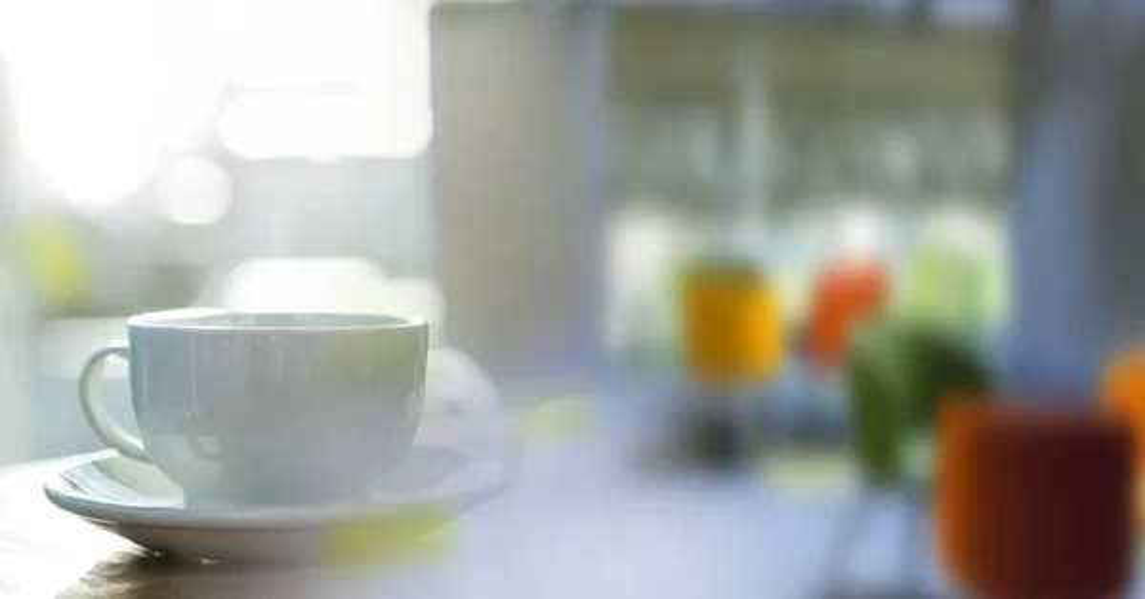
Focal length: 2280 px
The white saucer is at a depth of 0.76m.
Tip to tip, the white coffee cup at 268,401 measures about 0.12m.
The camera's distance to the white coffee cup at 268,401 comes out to 0.77m.
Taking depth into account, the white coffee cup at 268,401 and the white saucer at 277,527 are 0.04m apart.
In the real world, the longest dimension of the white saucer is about 0.15m.
